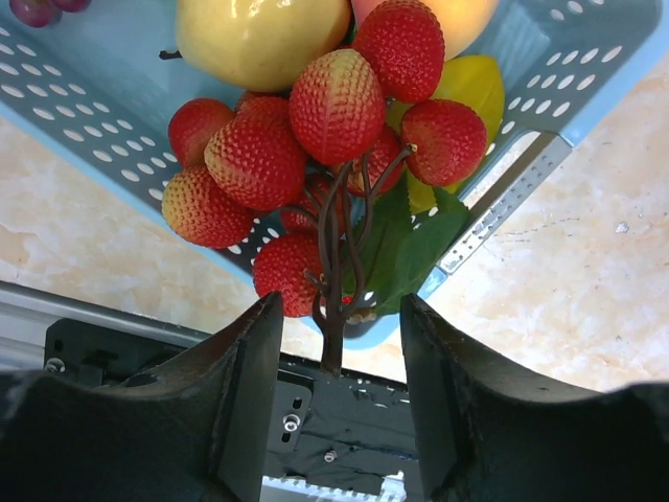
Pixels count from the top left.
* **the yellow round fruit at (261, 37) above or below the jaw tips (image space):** above
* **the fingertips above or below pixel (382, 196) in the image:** below
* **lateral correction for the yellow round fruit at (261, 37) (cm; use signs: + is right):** -4
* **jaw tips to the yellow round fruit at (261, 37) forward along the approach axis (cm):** 11
